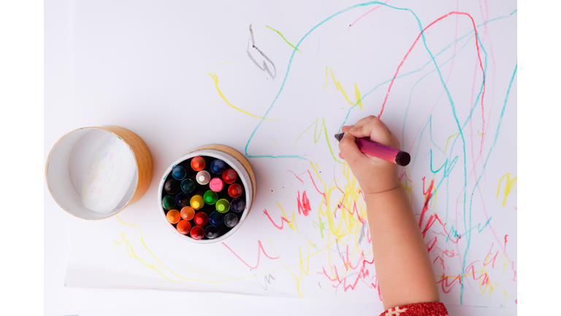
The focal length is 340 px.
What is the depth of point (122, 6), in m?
0.445
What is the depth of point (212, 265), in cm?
46.4
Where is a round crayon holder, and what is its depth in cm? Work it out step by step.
Pixel: (76, 168)
Endpoints: (45, 178), (151, 157)
Size in the image = sqrt((151 - 45)^2 + (178 - 157)^2) = 108 px
True size: about 13.5 cm
Distance = focal length * true size / size in the image = 340 * 13.5 / 108 = 42.5 cm
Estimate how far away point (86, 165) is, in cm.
43.2
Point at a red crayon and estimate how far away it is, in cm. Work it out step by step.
Pixel: (380, 151)
Endpoints: (335, 134), (410, 160)
Size in the image = sqrt((410 - 335)^2 + (160 - 134)^2) = 79 px
True size: about 8.5 cm
Distance = focal length * true size / size in the image = 340 * 8.5 / 79 = 36.6 cm
